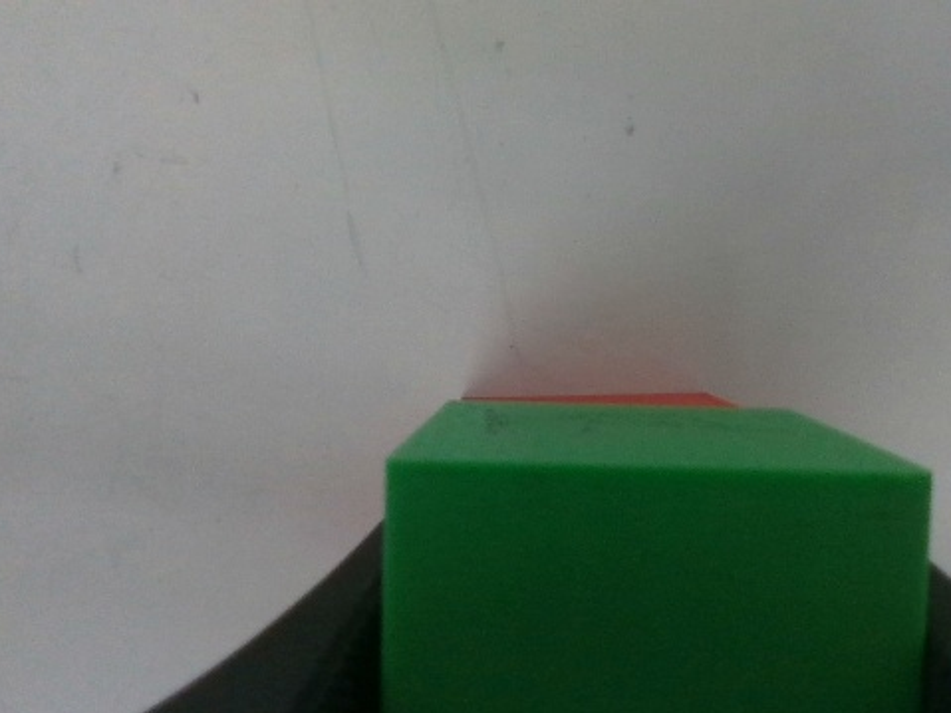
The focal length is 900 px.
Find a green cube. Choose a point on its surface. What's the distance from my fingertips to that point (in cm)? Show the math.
Where the fingertips would meet: at (622, 595), depth: about 11.9 cm
Green cube: at (658, 559), depth: about 8.6 cm
Ahead = object depth - fingertip depth = 8.6 - 11.9 = -3.3 cm
Right of the fingertips: about 0.2 cm
Down from the fingertips: about -1.2 cm
Straight-line distance = sqrt(ahead^2 + right^2 + down^2) = sqrt((-3.3)^2 + 0.2^2 + (-1.2)^2) = 3.5 cm
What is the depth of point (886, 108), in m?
0.182
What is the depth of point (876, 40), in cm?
18.0
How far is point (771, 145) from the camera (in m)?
0.181
